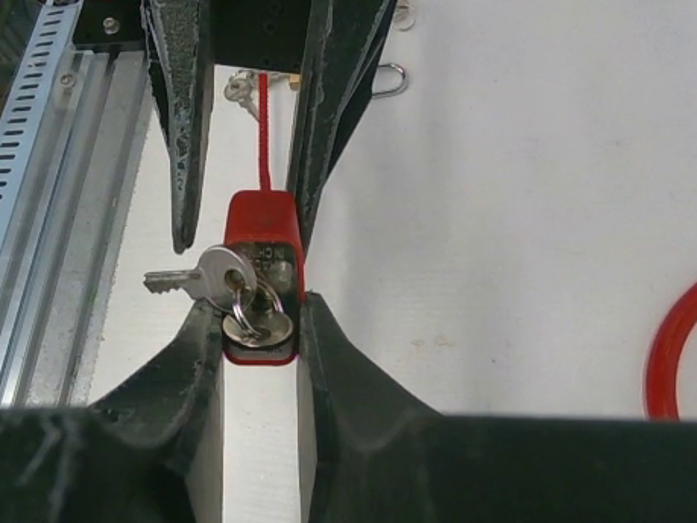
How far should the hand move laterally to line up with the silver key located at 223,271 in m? 0.009 m left
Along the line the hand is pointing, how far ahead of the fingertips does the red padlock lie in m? About 0.009 m
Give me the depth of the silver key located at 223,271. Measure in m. About 0.126 m
